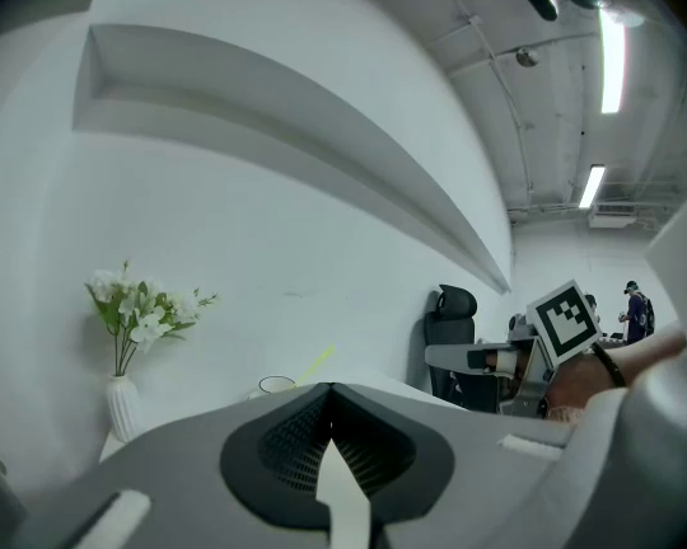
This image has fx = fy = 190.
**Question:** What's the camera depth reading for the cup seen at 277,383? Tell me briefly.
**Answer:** The cup seen at 277,383 sits about 14.3 inches away.

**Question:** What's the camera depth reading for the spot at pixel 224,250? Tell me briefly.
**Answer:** About 13.8 inches from the camera.

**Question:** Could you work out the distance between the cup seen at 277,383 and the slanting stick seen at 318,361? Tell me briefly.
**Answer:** Approximately 5.9 inches.

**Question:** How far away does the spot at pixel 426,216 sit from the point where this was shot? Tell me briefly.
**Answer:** It's about 36.0 inches away.

